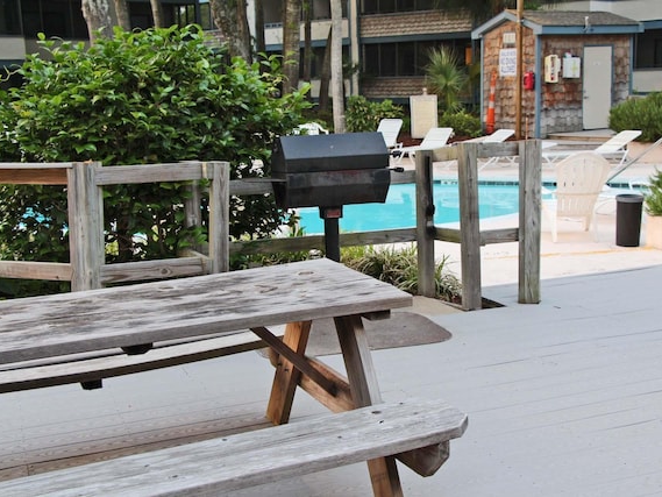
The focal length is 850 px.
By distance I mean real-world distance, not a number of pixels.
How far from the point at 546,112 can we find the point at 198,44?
2041 centimetres

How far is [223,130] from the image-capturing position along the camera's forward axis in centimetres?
570

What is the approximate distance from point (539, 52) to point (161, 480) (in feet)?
77.0

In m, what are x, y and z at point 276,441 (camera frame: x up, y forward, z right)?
(-0.57, 2.52, -0.16)

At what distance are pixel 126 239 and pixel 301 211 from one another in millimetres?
10098

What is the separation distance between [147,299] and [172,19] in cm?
3561

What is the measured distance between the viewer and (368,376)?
2957 mm

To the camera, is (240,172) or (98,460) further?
(240,172)

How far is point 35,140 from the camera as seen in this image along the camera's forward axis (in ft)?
17.9

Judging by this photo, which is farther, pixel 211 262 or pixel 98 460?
pixel 211 262

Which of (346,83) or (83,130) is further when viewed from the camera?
(346,83)

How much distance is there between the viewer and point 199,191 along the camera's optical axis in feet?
17.4

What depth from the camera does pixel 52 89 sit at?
549 cm

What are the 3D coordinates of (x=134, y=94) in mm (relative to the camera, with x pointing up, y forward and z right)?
(965, 5391, -1234)

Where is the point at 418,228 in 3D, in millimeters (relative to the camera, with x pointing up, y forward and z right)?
(147, 6360, 651)

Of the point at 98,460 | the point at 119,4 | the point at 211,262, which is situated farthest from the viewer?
the point at 119,4

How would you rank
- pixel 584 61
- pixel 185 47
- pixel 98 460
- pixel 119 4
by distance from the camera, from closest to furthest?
pixel 98 460, pixel 185 47, pixel 119 4, pixel 584 61

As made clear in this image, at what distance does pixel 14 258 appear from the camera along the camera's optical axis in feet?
18.1

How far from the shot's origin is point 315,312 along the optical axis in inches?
110

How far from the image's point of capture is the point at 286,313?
276 centimetres

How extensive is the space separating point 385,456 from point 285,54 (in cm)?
1825

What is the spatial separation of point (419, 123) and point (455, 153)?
67.7ft

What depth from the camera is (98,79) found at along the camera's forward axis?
17.7 ft
